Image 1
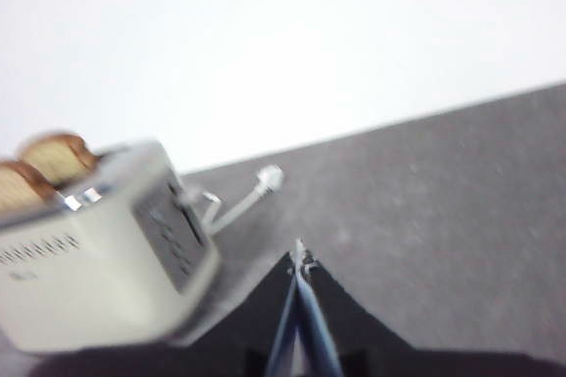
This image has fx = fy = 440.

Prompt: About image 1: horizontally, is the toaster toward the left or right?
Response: Left

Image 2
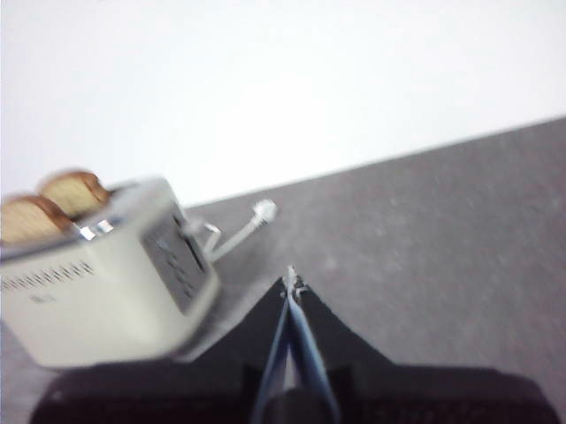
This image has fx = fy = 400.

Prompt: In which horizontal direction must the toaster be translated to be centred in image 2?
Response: Right

